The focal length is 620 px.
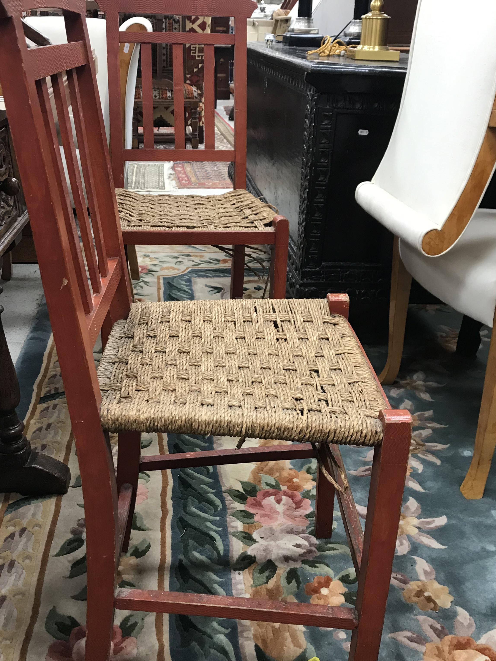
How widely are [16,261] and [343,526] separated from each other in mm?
1861

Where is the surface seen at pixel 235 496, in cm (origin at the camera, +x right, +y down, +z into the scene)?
(-3, 36, 134)

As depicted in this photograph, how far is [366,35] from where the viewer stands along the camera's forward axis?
1912 millimetres

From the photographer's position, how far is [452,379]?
1.85 meters

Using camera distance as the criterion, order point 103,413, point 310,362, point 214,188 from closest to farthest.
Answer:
point 103,413 → point 310,362 → point 214,188

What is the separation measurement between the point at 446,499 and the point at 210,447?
551 millimetres

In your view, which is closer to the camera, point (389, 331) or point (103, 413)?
point (103, 413)

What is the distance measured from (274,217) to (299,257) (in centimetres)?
39

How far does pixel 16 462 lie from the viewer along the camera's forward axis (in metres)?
1.29

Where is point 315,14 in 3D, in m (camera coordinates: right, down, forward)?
(0.46, -2.17, 4.30)

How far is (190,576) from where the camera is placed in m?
1.12

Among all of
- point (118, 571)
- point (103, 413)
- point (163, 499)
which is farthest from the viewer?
point (163, 499)

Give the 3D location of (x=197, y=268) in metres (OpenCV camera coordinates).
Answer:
(-0.21, -0.26, 2.59)

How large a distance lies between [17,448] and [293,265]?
1.05 metres

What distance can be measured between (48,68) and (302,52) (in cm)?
168

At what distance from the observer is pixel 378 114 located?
173 cm

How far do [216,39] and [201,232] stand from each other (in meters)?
0.61

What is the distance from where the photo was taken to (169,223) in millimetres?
1517

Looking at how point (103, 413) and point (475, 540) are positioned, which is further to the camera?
point (475, 540)

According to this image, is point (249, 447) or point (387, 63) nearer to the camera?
point (249, 447)

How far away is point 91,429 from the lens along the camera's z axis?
757 mm

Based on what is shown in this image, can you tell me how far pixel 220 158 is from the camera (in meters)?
1.81

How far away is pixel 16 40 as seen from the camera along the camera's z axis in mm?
589
